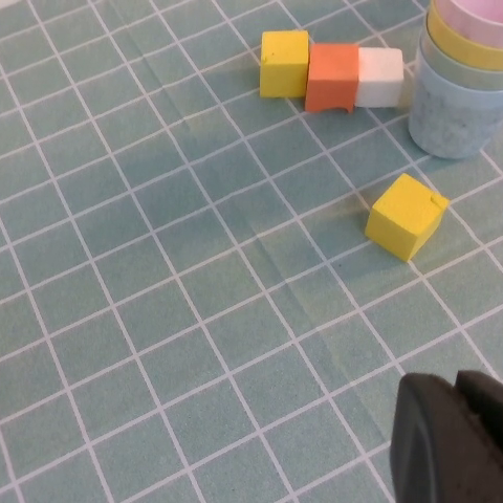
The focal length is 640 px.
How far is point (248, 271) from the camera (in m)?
0.44
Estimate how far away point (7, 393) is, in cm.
41.1
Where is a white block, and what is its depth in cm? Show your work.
Pixel: (380, 65)
Edges: (360, 76), (403, 79)
Span in the image = sqrt((403 - 360)**2 + (79 - 76)**2) = 43 px
Physical span ~ 3.1 cm
Distance = focal length * physical span / span in the image = 640 * 3.1 / 43 = 46.1 cm
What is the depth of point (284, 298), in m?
0.43
